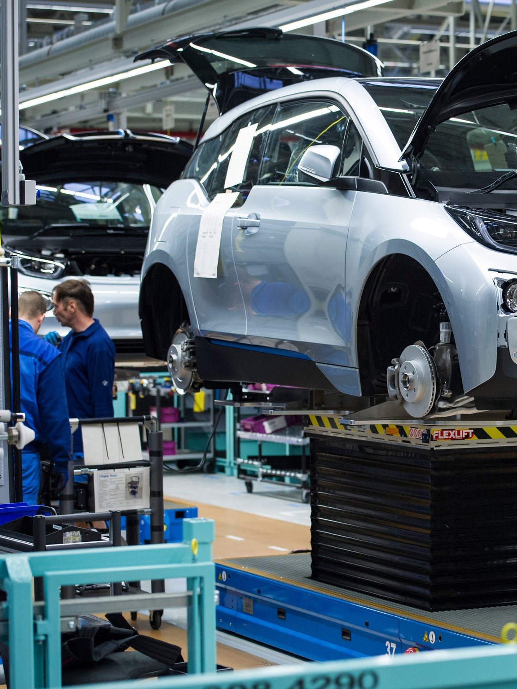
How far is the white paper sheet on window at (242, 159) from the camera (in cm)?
996.7
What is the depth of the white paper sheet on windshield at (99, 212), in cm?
1661.1
